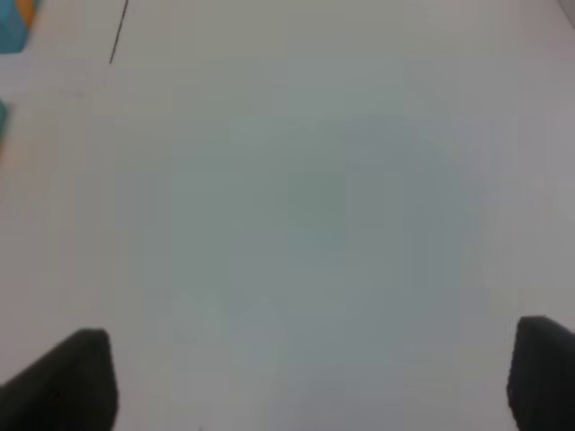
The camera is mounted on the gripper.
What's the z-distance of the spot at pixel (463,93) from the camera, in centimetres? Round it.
53 cm
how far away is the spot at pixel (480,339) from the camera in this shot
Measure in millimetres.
375 mm
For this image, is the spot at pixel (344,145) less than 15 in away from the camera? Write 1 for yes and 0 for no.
0
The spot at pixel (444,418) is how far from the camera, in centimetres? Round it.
34 cm
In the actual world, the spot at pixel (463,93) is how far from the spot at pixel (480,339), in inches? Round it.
10 in
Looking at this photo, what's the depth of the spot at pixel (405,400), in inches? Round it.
14 in
